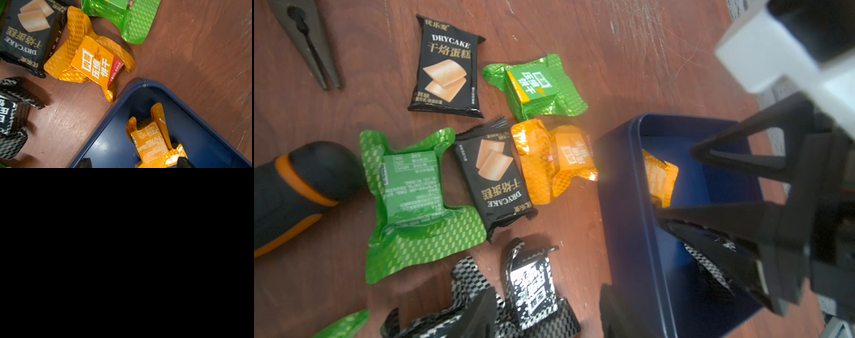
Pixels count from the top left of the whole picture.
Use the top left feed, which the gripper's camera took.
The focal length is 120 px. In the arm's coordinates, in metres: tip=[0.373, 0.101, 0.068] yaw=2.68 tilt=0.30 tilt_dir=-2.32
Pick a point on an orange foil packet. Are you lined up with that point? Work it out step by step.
Orange foil packet: pixel (151, 145)
Going straight down, the gripper lands at: (133, 142)
Offset right in the image ≈ 0.019 m
Offset up in the image ≈ -0.005 m
Image right, in the arm's axes = (cos(yaw), sin(yaw)) = (cos(2.68), sin(2.68)) = (-0.895, 0.445)
Image up, in the arm's axes = (-sin(yaw), cos(yaw)) = (-0.445, -0.895)
Move = offset right * image right + offset up * image up = 0.019 * (-0.895, 0.445) + (-0.005) * (-0.445, -0.895) = (-0.015, 0.013) m
Goal = tip + move = (0.373, 0.101) + (-0.015, 0.013) = (0.358, 0.114) m
Length of the move = sqrt((-0.015)^2 + 0.013^2) = 0.01985 m
Lined up (within 0.02 m)? 0.01985 < 0.02, so yes
